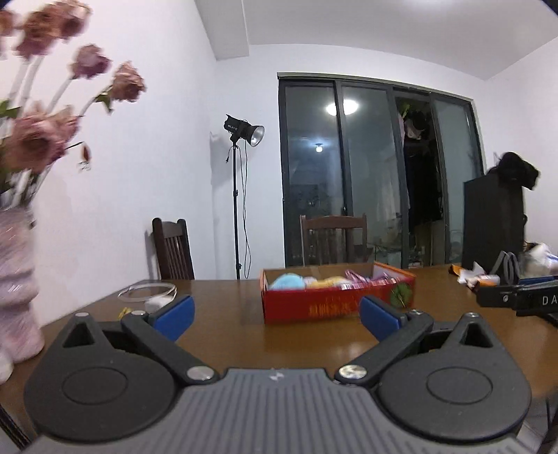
(1) Is the red cardboard box near (314, 307) less than 20 centimeters out from the lens?
Solution: no
(2) How far from the camera would you say the spot at pixel (468, 337) is? Answer in cm.
Solution: Roughly 7.5 centimeters from the viewpoint.
(3) If you measured straight from the black bag near (495, 224) to the brown table near (307, 342) with a ruler, what would you get? Answer in cm.
Solution: About 64.3 centimeters apart.
(4) Depth reading at the spot at pixel (64, 249)? Answer in cm.
Solution: About 48.1 centimeters from the camera.
(5) Work out how far the brown table near (307, 342) is from the camera's viewpoint. Answer in cm.
Solution: About 38.7 centimeters.
